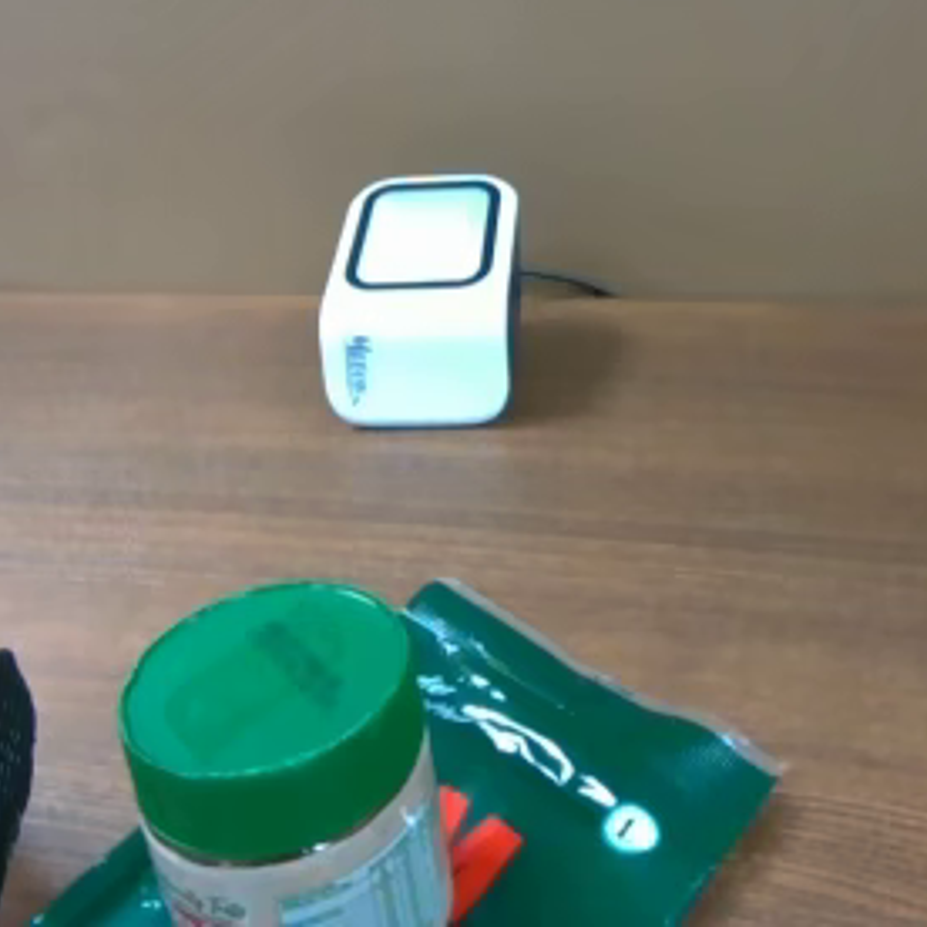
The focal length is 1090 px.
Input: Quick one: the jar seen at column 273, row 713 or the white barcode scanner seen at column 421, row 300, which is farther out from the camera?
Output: white barcode scanner
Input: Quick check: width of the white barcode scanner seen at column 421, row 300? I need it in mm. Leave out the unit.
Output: 93
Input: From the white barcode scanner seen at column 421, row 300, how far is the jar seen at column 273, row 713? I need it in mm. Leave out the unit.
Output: 293
